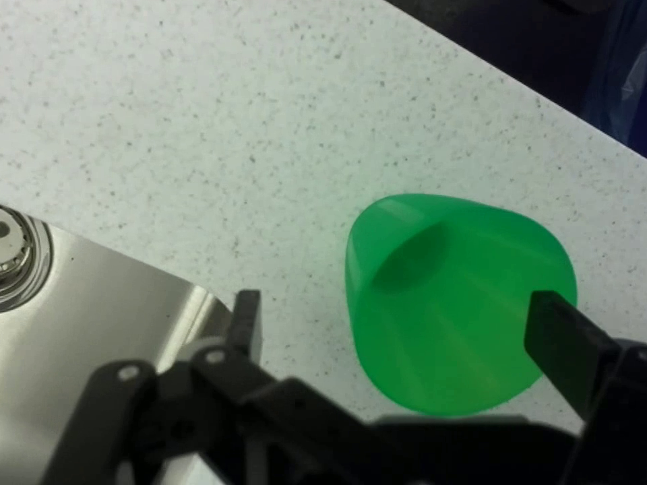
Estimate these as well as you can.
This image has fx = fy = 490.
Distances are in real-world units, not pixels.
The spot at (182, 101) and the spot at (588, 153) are 0.19 meters apart.
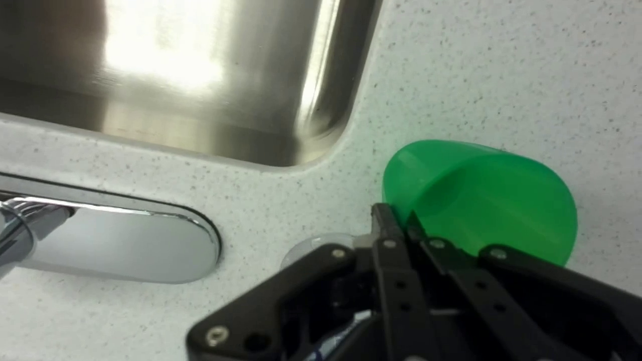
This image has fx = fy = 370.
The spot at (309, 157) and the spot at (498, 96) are 0.11 meters apart.
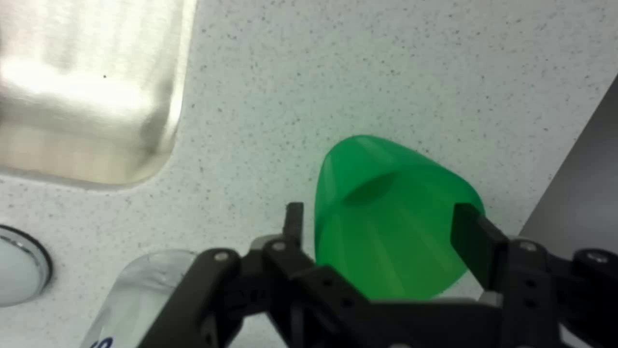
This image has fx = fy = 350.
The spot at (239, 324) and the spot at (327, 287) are 0.04 meters apart.
